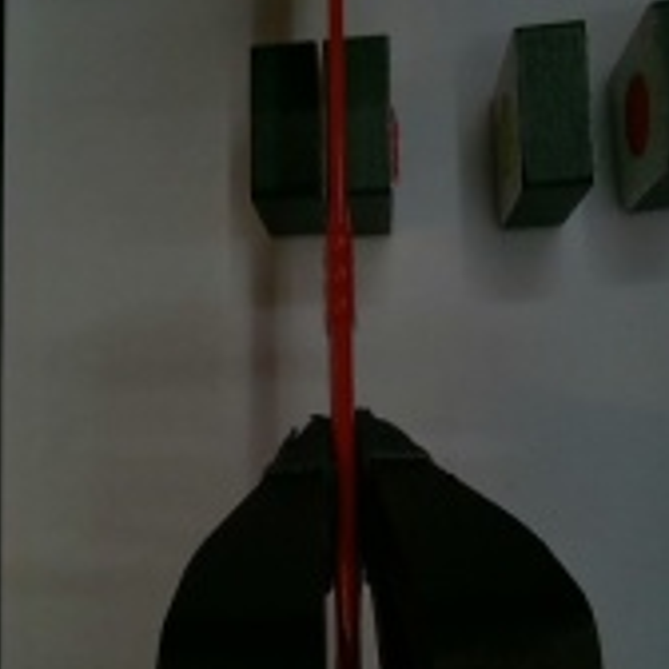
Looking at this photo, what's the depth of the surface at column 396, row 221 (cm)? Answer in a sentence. The camera is separated from the surface at column 396, row 221 by 22.0 centimetres.
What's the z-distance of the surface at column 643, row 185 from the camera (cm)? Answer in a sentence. In camera coordinates, the surface at column 643, row 185 has a depth of 19.8 centimetres.
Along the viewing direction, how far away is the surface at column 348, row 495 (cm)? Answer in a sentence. Relative to the camera, the surface at column 348, row 495 sits at a depth of 11.2 centimetres.
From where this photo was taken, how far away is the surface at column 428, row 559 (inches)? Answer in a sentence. The surface at column 428, row 559 lies at roughly 3.3 inches from the camera.
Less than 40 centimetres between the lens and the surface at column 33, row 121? yes
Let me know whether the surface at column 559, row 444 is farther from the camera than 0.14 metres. yes
